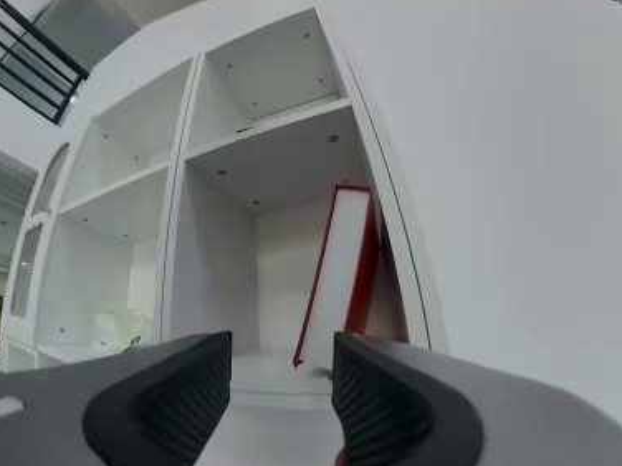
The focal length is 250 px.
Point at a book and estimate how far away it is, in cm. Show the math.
Location: (344, 270)
Endpoints: (323, 366), (367, 187)
Size in the image = √((367 - 323)² + (366 - 187)²) = 184 px
True size ≈ 16.2 cm
Distance = focal length × true size / size in the image = 250 × 16.2 / 184 = 22.0 cm
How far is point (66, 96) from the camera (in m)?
1.88
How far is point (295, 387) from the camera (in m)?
0.20
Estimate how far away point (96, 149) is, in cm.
62.4
